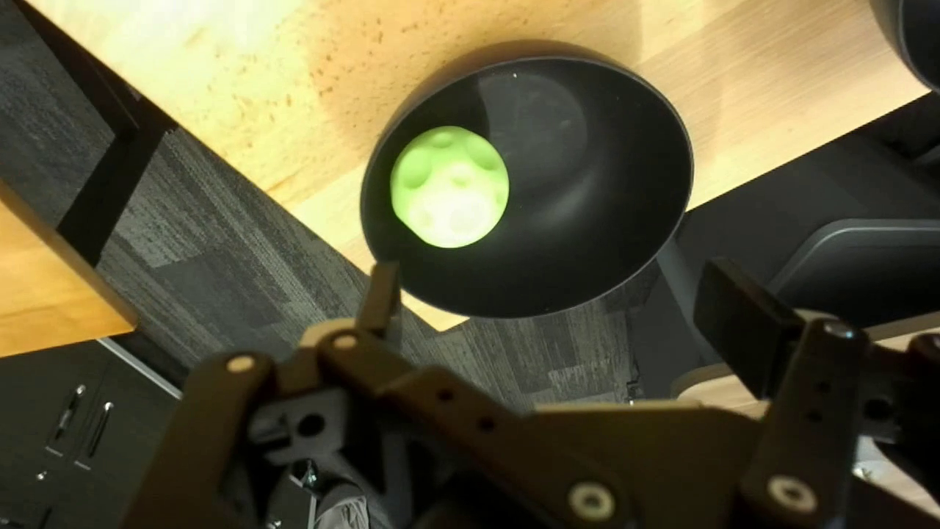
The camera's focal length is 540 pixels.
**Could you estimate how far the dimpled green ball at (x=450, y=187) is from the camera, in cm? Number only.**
26.6

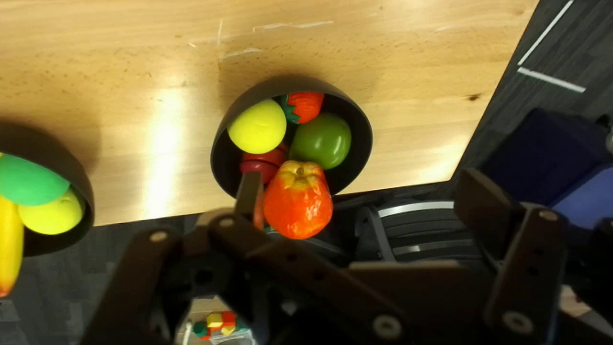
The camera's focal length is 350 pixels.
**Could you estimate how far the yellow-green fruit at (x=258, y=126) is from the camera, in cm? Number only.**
34.0

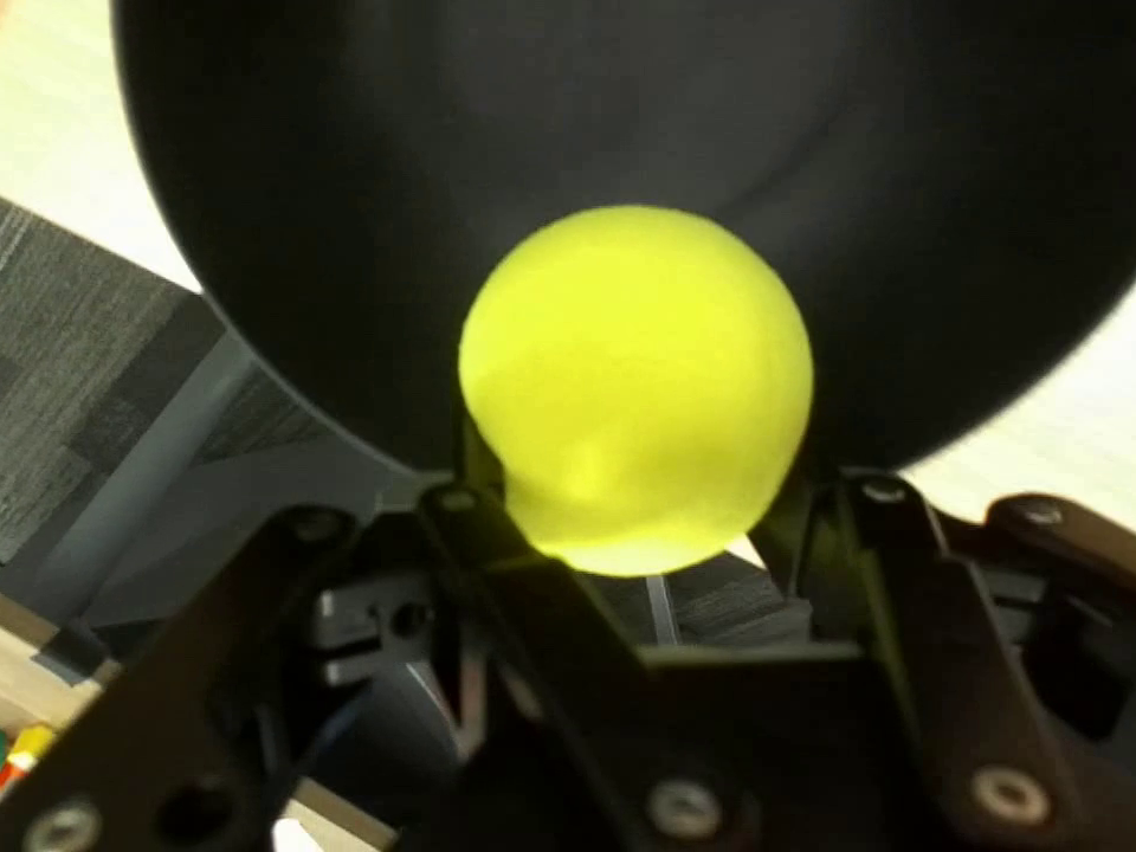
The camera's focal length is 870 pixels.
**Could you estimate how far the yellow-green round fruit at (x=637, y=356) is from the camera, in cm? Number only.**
13.9

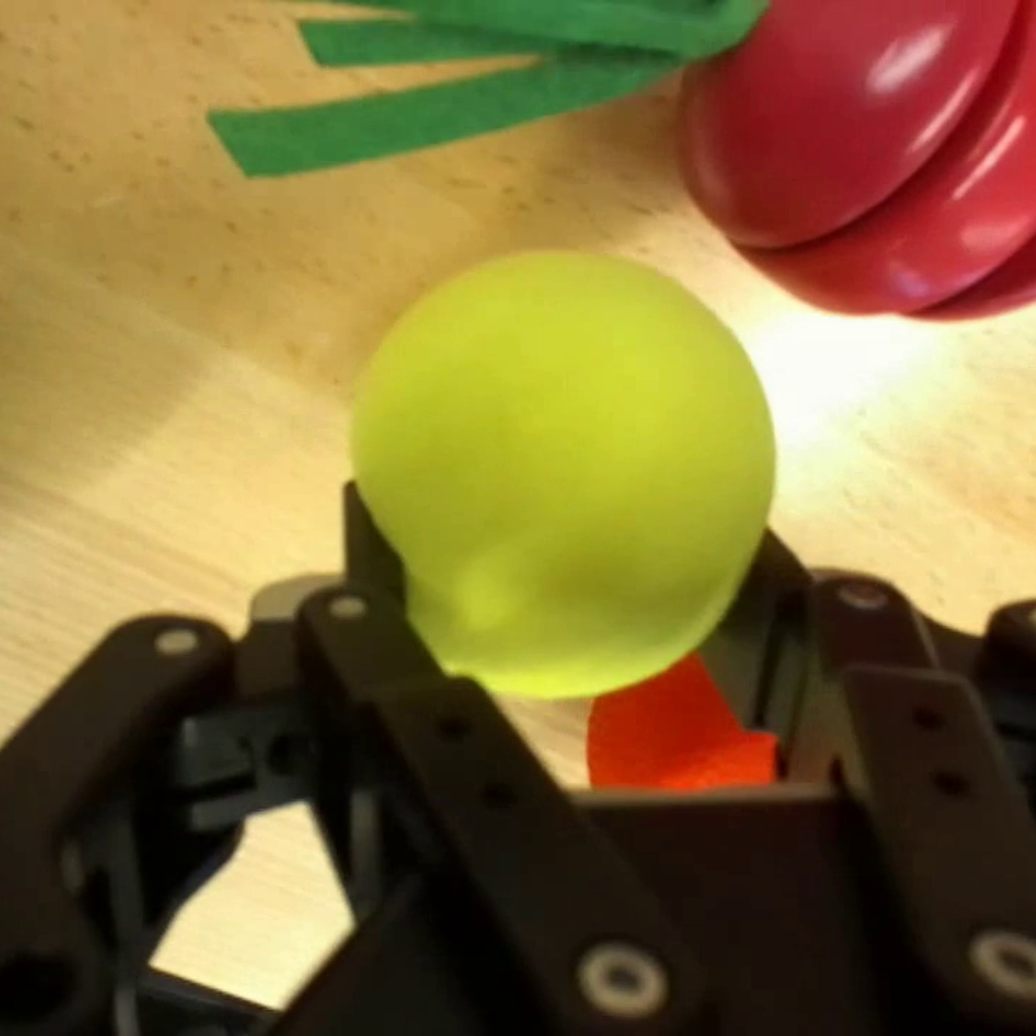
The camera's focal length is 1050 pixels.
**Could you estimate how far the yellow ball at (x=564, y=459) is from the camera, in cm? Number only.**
13.5

